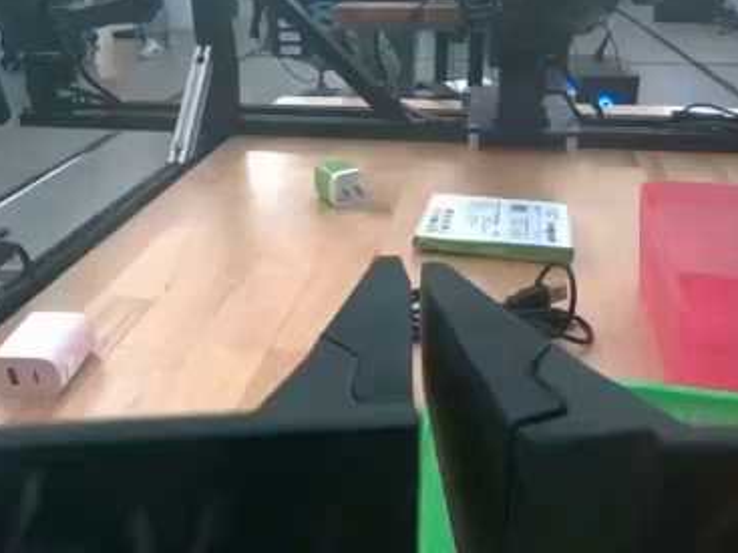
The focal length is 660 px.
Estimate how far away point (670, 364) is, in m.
0.37
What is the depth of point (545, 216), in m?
0.53
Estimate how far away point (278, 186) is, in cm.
64.6
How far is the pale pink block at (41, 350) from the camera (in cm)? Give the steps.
Physical size ≈ 4.7 cm
Opposite edges: (41, 312), (41, 397)
Size in the image = 397 − 312 = 85 px
Depth = focal length × physical size / size in the image = 660 × 4.7 / 85 = 36.5 cm
